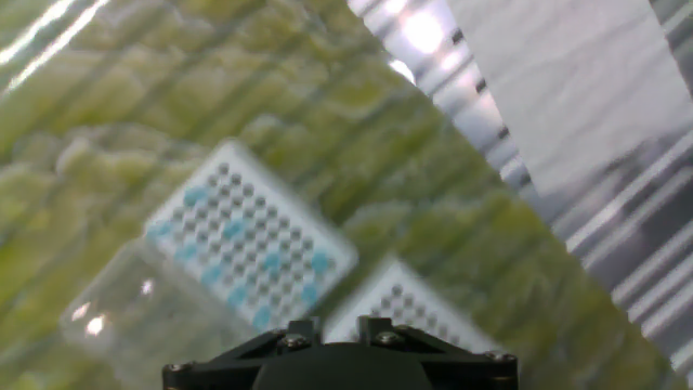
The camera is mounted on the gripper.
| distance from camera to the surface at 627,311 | 40.4 centimetres. |
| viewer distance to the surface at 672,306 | 40.5 centimetres. |
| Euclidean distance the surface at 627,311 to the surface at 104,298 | 42.1 centimetres. |
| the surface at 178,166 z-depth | 37.7 centimetres. |
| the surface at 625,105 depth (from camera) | 38.8 centimetres. |
